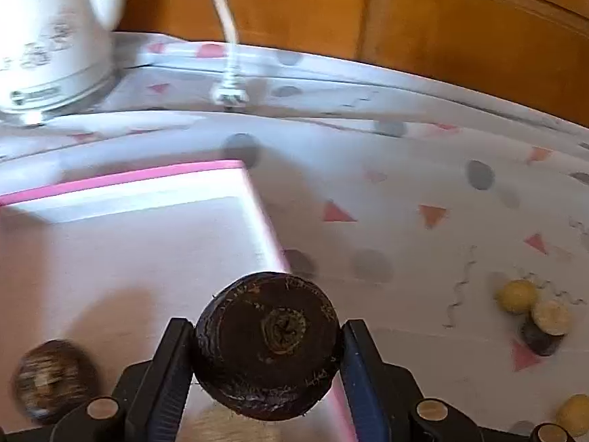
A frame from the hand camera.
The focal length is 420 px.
Query: Guess how far the dark round fruit at <270, 339> is from the lens.
Result: 108 mm
Query: How wide should I open the fingers to get around the dark round fruit at <270, 339>?
Result: 40 mm
Query: Quick one: depth of the white kettle at <48, 20>?
Result: 322 mm
